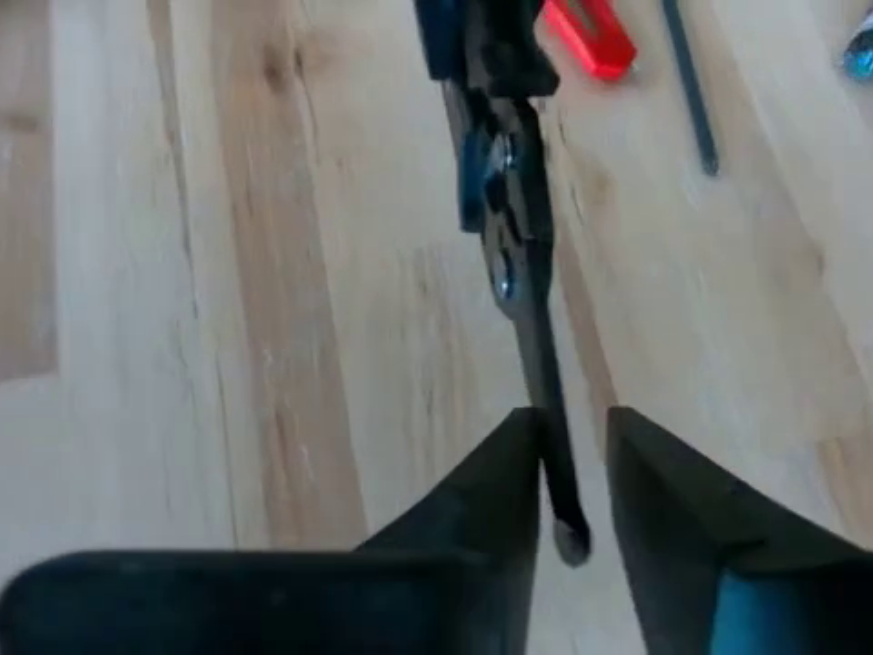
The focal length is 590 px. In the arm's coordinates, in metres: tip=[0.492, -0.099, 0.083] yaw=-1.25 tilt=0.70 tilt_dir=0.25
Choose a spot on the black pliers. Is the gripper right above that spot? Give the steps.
Black pliers: at (490, 64)
Going straight down, the gripper lands at: (545, 482)
Gap right in the picture ~ -0.018 m
Gap up in the picture ~ 0.057 m
Picture right, in the arm's axes = (cos(yaw), sin(yaw)) = (cos(-1.25), sin(-1.25)) = (0.315, -0.949)
Picture up, in the arm's axes = (-sin(yaw), cos(yaw)) = (0.949, 0.315)
Move = gap right * picture right + gap up * picture up = -0.018 * (0.315, -0.949) + 0.057 * (0.949, 0.315) = (0.048, 0.035) m
New position = tip + move = (0.492, -0.099) + (0.048, 0.035) = (0.540, -0.064) m
Distance to move = sqrt(0.048**2 + 0.035**2) = 0.059 m
Lined up (within 0.02 m)? 0.059 >= 0.02, so no
